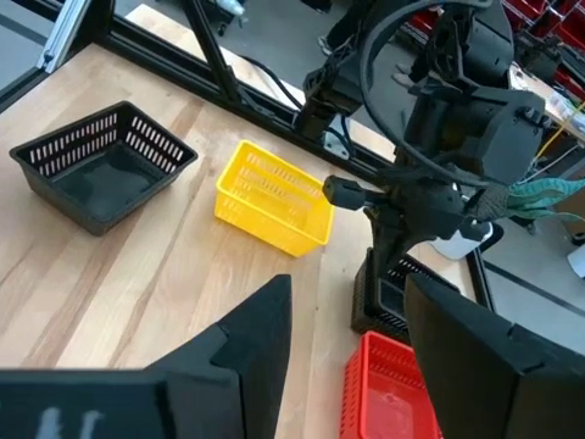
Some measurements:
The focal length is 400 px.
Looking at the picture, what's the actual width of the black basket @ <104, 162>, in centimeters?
about 15.0 cm
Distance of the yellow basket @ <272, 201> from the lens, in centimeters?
about 56.6 cm
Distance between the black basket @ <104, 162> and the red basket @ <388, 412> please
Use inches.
about 17.2 in
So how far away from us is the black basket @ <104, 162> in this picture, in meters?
about 0.465 m
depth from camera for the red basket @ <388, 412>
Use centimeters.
about 44.1 cm
